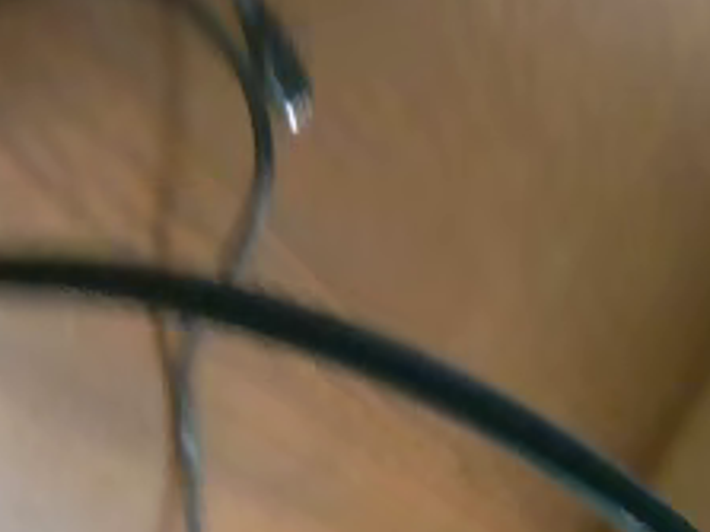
How far from the surface at (189, 14) is the surface at (631, 179) (millimetres)? A rough figure will do. Just the number. 376
Please tell me the depth of the surface at (399, 135) as seen from the camera. I need it in millimetres. A rough figure will do. Just the number. 423
which is nearer, the surface at (23, 316) or the surface at (144, 504) surface at (23, 316)
camera distance: the surface at (631, 179) less than the surface at (189, 14)? no
